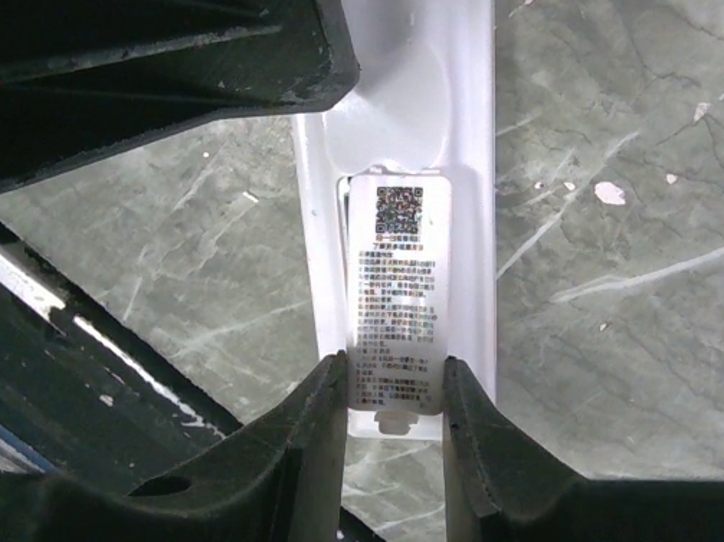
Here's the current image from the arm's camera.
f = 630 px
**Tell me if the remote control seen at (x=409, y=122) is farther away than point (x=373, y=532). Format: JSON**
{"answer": false}

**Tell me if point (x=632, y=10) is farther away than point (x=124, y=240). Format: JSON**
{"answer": false}

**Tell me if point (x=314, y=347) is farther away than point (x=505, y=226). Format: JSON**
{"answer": true}

